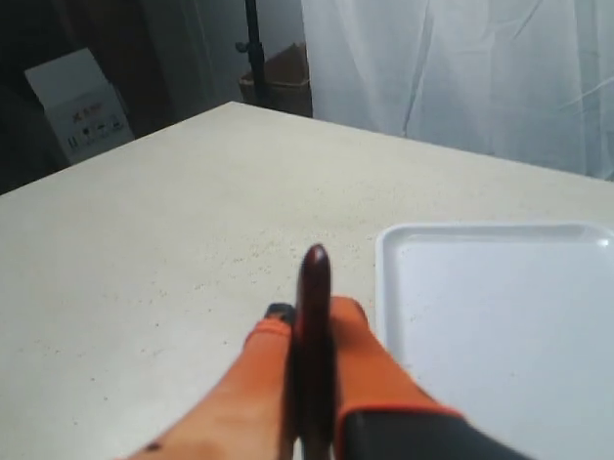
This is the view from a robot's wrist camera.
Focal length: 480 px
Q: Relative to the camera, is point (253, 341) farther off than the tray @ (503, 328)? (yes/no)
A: no
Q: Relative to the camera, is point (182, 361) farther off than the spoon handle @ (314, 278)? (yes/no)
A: yes
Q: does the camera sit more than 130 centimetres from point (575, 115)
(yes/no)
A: no
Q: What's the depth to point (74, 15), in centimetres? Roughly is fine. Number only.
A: 143
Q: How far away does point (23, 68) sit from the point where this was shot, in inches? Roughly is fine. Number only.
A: 48
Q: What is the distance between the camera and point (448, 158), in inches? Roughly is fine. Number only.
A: 22
